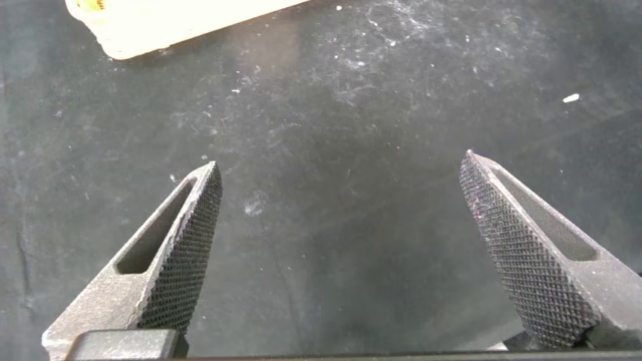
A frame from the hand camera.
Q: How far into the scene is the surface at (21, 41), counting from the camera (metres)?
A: about 0.42 m
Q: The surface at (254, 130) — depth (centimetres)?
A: about 39 cm
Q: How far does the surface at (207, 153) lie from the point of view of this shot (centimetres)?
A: about 38 cm
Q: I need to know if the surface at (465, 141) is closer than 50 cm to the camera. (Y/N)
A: Y
